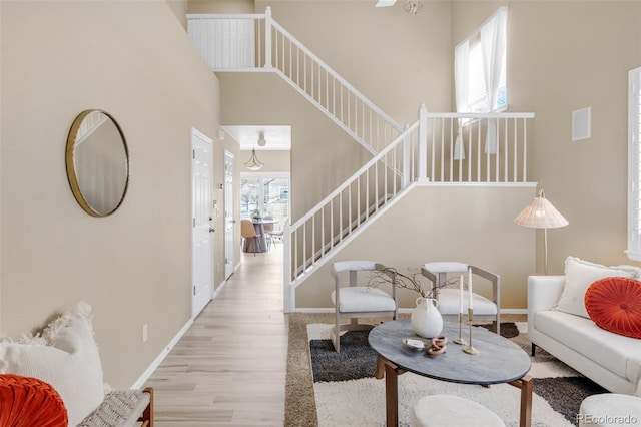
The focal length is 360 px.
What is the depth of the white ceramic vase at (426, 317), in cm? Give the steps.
Edge pixels: (426, 297), (426, 338)
Physical size ≈ 27.1 cm
Size in pixels = 338 - 297 = 41 px
Depth = focal length · physical size / size in pixels = 360 · 27.1 / 41 = 238.0 cm
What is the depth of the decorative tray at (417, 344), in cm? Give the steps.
Edge pixels: (401, 341), (430, 345)
Physical size ≈ 18.1 cm
Size in pixels = √((430 - 401)² + (345 - 341)²) = 29 px
Depth = focal length · physical size / size in pixels = 360 · 18.1 / 29 = 224.7 cm
